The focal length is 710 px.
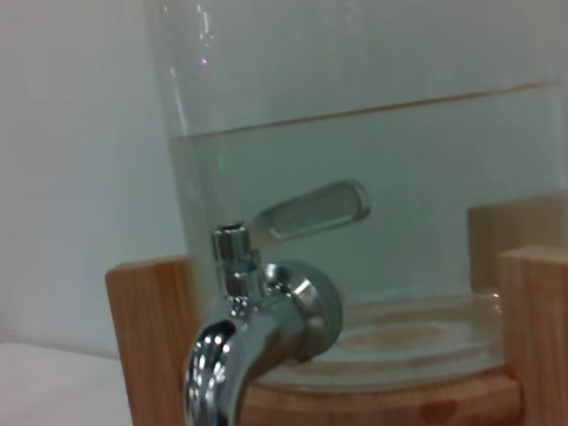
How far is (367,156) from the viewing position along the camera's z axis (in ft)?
0.751

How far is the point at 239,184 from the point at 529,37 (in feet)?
0.643

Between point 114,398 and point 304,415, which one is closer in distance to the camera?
point 304,415

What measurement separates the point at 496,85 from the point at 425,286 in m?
0.073

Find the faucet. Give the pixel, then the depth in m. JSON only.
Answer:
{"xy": [247, 346], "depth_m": 0.202}

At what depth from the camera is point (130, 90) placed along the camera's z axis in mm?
561

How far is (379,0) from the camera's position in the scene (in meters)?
0.232

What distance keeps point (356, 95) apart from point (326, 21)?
0.084ft

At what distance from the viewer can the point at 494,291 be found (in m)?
0.243

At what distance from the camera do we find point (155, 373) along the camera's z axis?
29.1 centimetres

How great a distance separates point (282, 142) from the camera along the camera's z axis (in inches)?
9.13

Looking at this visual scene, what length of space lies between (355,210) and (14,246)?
2.019 ft

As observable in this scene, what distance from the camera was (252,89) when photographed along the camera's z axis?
23.7cm

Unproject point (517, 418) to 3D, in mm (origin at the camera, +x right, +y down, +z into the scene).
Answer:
(73, 64, 220)

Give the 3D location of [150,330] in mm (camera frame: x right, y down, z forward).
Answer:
(-53, 47, 290)

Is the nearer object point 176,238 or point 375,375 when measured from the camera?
point 375,375

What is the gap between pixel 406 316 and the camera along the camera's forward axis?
0.244 metres

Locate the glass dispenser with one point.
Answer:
[404, 162]

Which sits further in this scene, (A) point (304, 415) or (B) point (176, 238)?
(B) point (176, 238)
